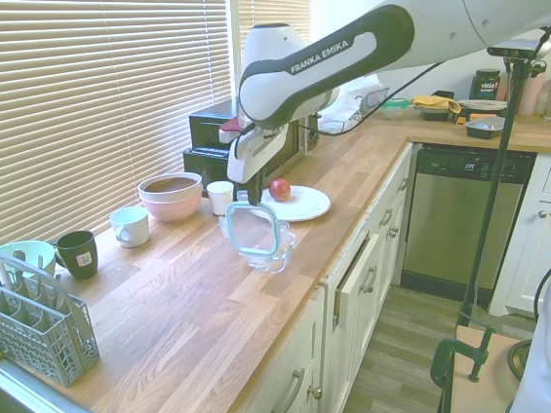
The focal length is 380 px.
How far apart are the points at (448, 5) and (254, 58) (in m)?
0.298
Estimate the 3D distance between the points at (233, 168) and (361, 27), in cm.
31.5
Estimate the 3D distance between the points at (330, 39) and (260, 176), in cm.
35.5
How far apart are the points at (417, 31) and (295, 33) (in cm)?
24.0
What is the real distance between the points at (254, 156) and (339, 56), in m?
0.274
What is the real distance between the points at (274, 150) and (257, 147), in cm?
8.5
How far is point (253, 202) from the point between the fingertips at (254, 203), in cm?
1.0
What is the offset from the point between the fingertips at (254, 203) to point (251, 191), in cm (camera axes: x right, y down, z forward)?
-0.7, -2.4, -2.8
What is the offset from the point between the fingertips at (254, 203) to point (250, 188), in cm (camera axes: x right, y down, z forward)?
-0.9, -2.9, -3.2
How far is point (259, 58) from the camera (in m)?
0.617
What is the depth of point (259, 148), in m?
0.714
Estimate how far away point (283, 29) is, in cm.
59.9
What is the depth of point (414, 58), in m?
0.435
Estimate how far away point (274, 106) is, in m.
0.528
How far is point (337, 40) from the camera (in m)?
0.449
